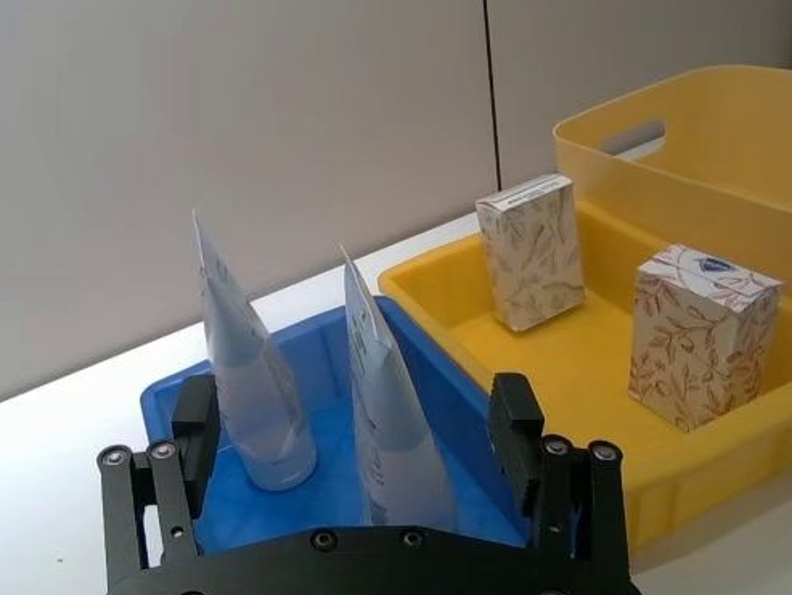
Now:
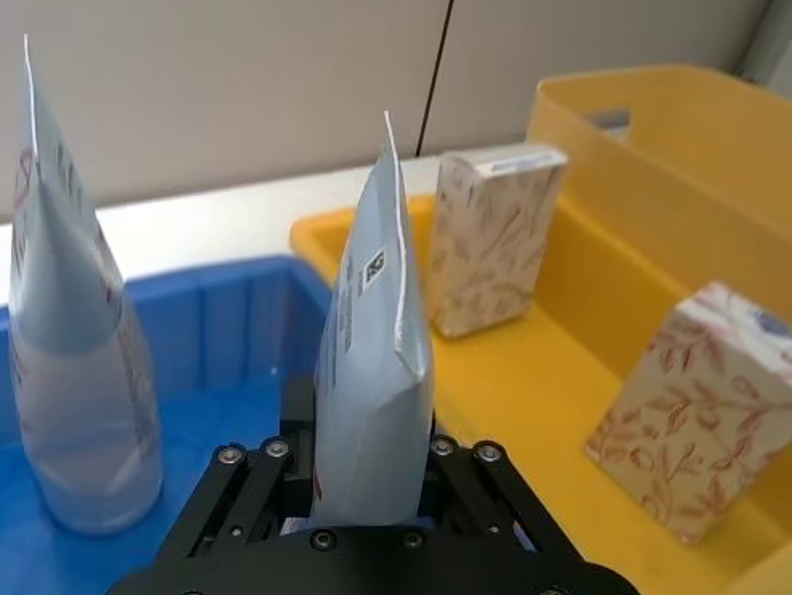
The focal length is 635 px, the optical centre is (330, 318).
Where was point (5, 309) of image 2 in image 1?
[209, 359]
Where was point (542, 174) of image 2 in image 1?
[552, 197]
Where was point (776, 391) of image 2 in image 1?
[713, 310]
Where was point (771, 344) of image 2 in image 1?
[707, 278]
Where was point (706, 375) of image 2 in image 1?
[672, 312]
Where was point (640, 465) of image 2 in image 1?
[663, 394]
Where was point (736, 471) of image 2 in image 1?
[717, 378]
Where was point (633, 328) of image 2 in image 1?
hidden
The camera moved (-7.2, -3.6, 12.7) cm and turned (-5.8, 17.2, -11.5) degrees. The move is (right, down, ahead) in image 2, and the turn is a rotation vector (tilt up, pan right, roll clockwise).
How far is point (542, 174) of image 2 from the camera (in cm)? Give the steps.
Match in image 1: (552, 197)
Lens distortion: small
Corrected for the turn = (552, 197) rotated by (5.8, -17.2, 11.5) degrees = (381, 165)
Parallax in x = 381 − 542 = -161 px
Pixels from centre = 381 − 330 = 51 px
Depth = (focal length × move right − pixels from centre × move ahead) / parallax = (635 × (-7.2) − 51 × 12.7) / (-161) = (-4572 − 647.7) / (-161) = -5219.7 / (-161) = 32.4 cm
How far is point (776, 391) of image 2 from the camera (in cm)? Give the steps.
Match in image 1: (713, 310)
Lens distortion: small
Corrected for the turn = (713, 310) rotated by (5.8, -17.2, 11.5) degrees = (489, 300)
Parallax in x = 489 − 776 = -287 px
Pixels from centre = 489 − 330 = 159 px
Depth = (focal length × move right − pixels from centre × move ahead) / parallax = (635 × (-7.2) − 159 × 12.7) / (-287) = (-4572 − 2019.3) / (-287) = -6591.3 / (-287) = 23.0 cm
